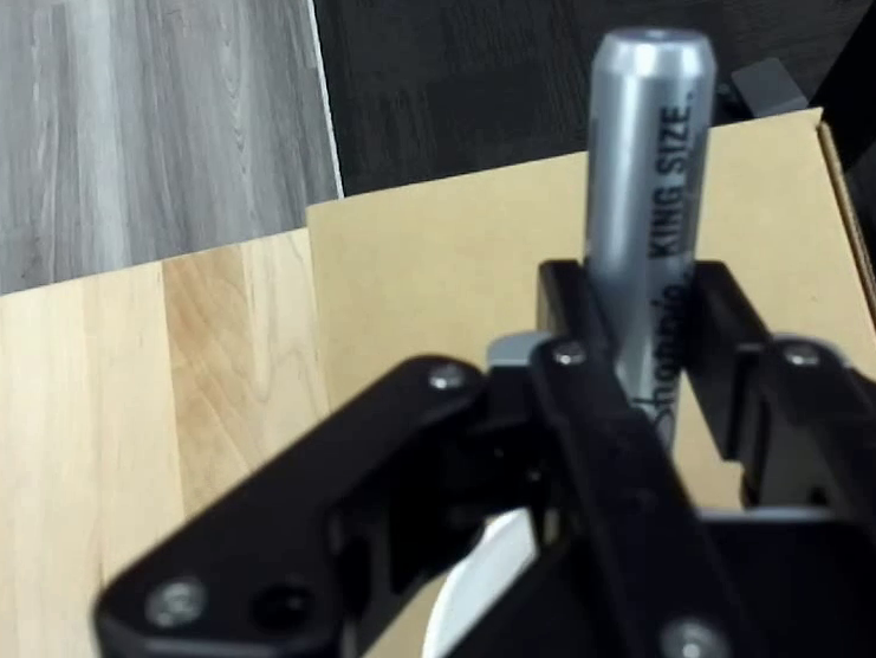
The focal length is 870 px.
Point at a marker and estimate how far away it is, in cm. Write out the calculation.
Pixel: (651, 162)
Edge pixels: (586, 234), (697, 240)
Size in the image = sqrt((697 - 586)**2 + (240 - 234)**2) = 111 px
Physical size ~ 2.0 cm
Distance = focal length * physical size / size in the image = 870 * 2.0 / 111 = 15.7 cm
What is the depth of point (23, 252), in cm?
137.4
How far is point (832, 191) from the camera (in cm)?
33.8
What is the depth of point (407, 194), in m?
0.349
